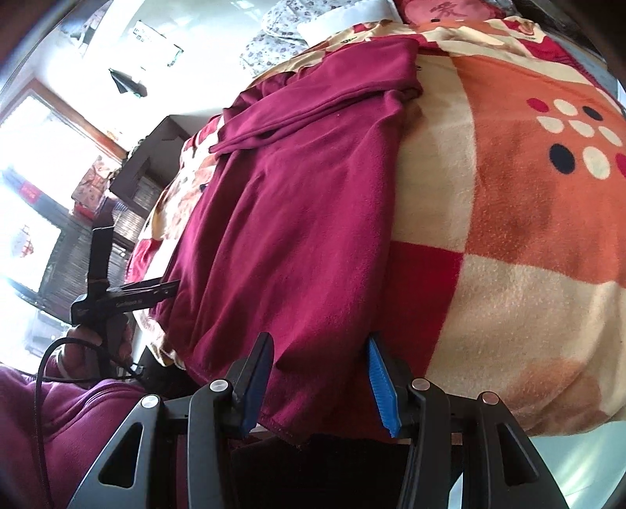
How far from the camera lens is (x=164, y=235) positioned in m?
0.423

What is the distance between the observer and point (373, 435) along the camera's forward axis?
10.7 centimetres

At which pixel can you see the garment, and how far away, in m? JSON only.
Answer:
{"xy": [294, 215], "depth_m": 0.200}

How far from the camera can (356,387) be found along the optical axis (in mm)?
120

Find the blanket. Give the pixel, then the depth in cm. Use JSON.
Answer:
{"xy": [508, 234], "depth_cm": 10.8}

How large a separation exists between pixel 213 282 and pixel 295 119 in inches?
9.31

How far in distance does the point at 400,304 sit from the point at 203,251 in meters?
0.218

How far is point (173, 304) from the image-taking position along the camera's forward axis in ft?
0.828

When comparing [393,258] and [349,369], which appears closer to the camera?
[349,369]

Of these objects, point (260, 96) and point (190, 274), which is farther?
point (260, 96)

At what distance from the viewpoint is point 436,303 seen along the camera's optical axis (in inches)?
4.65

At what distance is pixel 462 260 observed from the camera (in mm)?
118

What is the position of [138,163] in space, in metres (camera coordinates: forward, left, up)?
(1.228, 1.242, 0.804)

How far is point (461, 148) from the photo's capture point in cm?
14.9

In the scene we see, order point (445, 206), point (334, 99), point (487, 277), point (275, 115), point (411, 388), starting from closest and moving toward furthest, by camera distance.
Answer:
point (411, 388) → point (487, 277) → point (445, 206) → point (334, 99) → point (275, 115)

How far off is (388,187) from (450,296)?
80 millimetres

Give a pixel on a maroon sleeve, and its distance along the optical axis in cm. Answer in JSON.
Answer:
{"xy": [326, 88], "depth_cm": 26.9}

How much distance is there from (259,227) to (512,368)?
225 mm

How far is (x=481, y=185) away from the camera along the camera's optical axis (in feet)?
0.423

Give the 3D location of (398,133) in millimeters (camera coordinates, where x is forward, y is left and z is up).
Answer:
(177, -75, 127)
